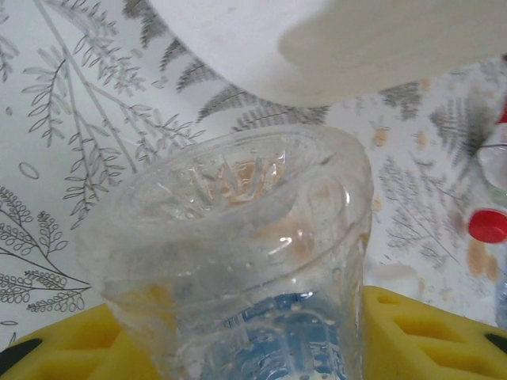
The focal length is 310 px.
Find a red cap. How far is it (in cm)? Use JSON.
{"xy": [488, 223], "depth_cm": 28.0}
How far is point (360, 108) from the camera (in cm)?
23.7
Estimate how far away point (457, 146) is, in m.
0.32
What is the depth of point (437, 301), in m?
0.28
